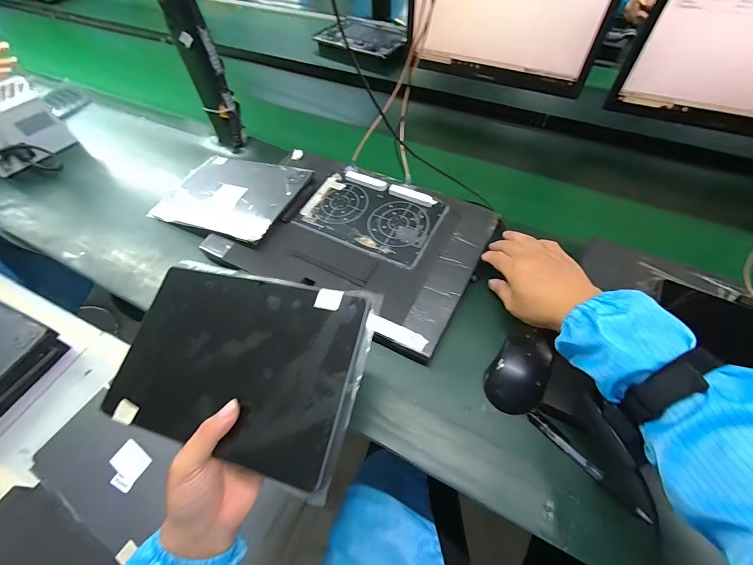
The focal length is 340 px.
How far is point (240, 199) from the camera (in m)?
0.594
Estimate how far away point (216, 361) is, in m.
0.329
